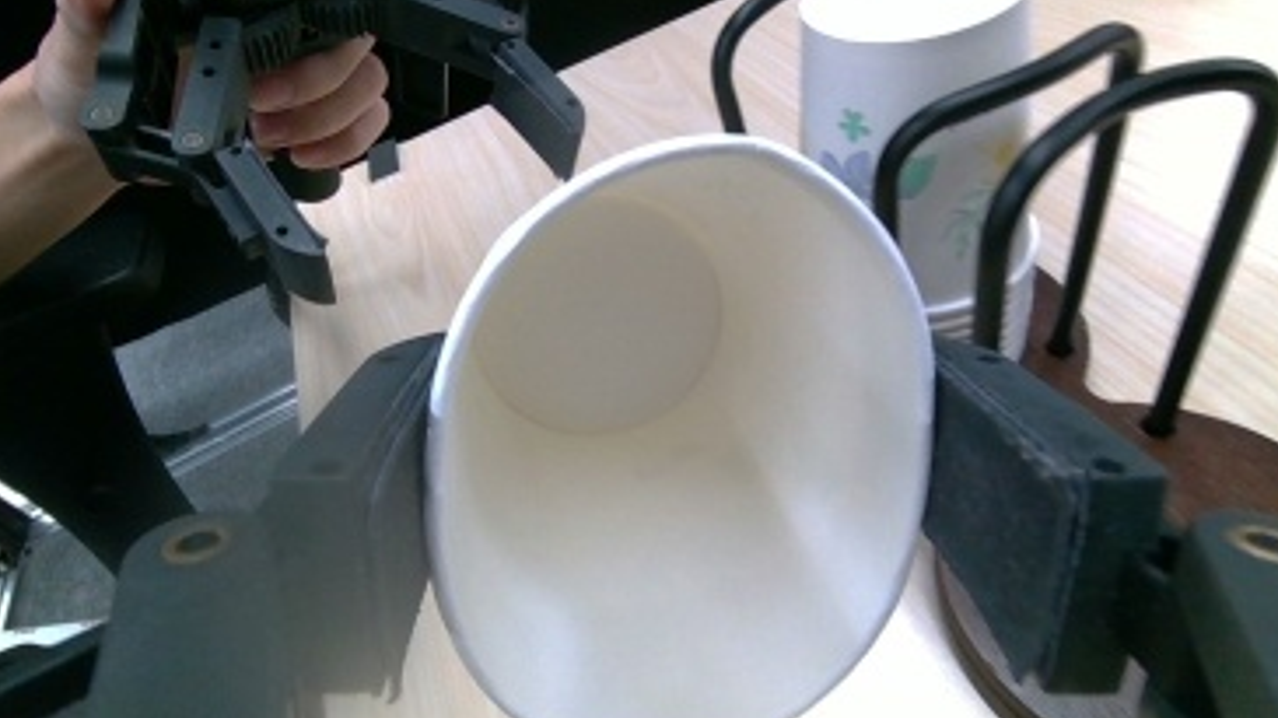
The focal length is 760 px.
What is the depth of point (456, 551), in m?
0.087
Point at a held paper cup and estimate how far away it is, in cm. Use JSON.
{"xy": [681, 446], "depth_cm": 15.9}
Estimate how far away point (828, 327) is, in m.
0.114
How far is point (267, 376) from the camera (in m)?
1.451
